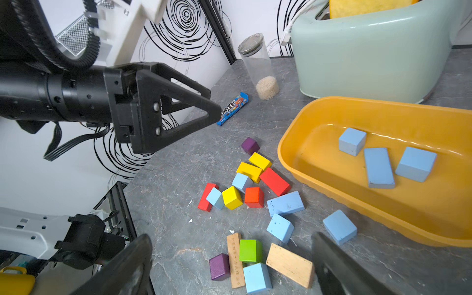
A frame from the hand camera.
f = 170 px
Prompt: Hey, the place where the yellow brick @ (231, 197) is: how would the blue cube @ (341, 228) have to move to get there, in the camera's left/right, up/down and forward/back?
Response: Left: 15.0 cm, up: 0.9 cm, forward: 11.2 cm

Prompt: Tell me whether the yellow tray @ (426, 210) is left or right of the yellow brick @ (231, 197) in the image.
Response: Right

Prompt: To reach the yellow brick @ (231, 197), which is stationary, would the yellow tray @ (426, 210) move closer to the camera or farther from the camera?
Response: Farther

